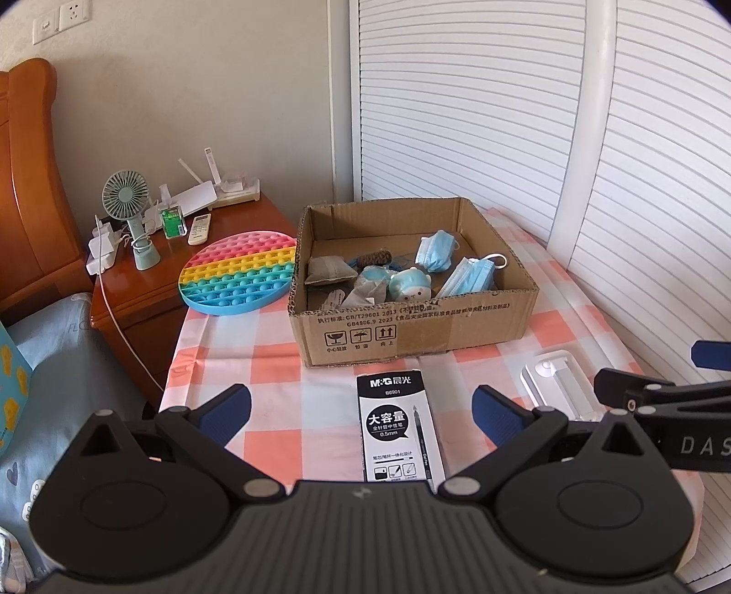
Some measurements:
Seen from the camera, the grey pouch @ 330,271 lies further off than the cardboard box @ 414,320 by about 82mm.
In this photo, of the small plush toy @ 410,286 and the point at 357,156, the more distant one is the point at 357,156.
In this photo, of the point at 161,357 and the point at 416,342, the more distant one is the point at 161,357.
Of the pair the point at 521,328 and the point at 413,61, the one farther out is the point at 413,61.
